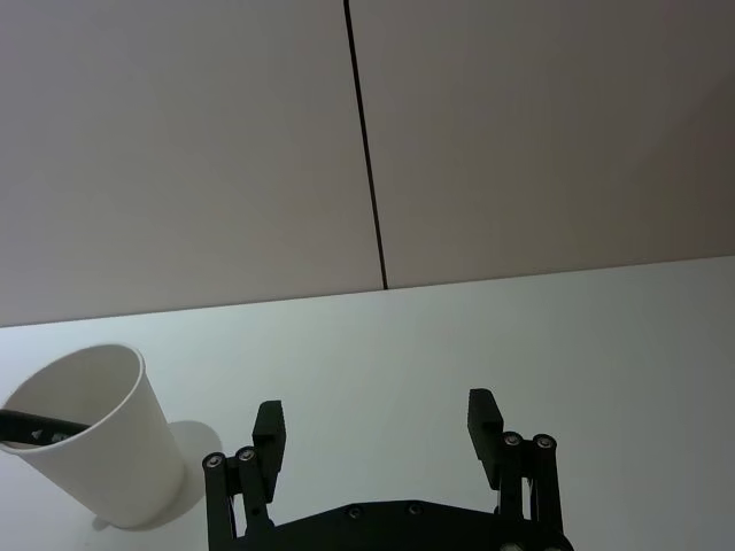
[request] 7.9 inches — is the spot at pixel column 422, row 49 closer than that to the camera? (Y/N)
[reply] N
[request] the pen holder at column 98, row 449 vs the spot at pixel column 125, row 98, which is further away
Tell me briefly.
[reply] the spot at pixel column 125, row 98
[request] distance camera the spot at pixel column 698, row 328
Use inches. Tell me briefly.
[reply] Estimated at 17 inches.
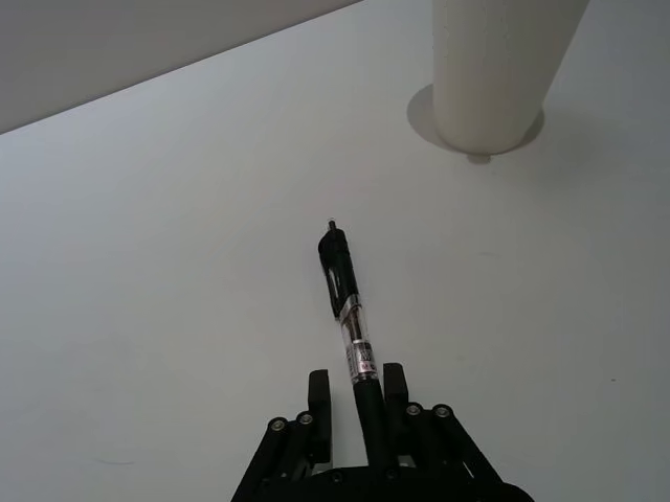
[request] 20 inches — is the pen holder at column 503, row 73 closer than that to the camera? (Y/N)
[reply] Y
[request] the spot at pixel column 385, row 67 vs the spot at pixel column 371, row 218, which is further away
Tell me briefly.
[reply] the spot at pixel column 385, row 67
[request] distance camera the spot at pixel column 317, row 223
Use inches. Tell me briefly.
[reply] Estimated at 9 inches.
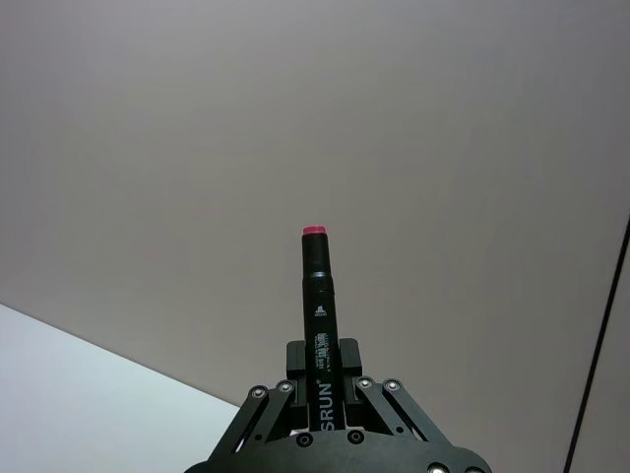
[request] 3 inches — is the pen at column 317, row 286 closer than that to the camera? (Y/N)
[reply] N
[request] the spot at pixel column 594, row 291 vs the spot at pixel column 155, row 128, which is further away
Tell me briefly.
[reply] the spot at pixel column 155, row 128
[request] distance camera the spot at pixel column 415, row 267
Use inches. Tell me briefly.
[reply] Estimated at 17 inches.
